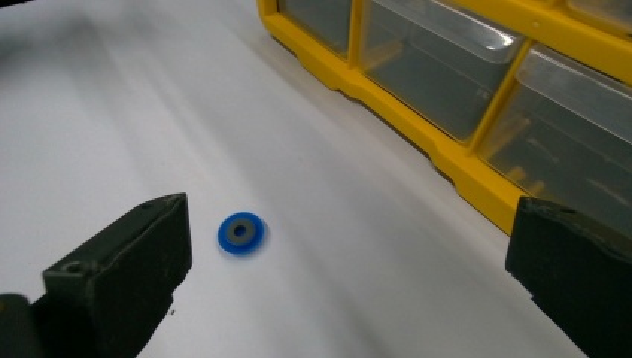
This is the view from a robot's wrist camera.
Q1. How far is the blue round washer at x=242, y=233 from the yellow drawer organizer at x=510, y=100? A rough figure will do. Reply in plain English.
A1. 0.18 m

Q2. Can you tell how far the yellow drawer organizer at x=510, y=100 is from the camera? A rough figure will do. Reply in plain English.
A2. About 0.18 m.

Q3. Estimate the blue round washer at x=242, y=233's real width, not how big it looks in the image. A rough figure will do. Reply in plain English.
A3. Somewhere near 0.03 m.

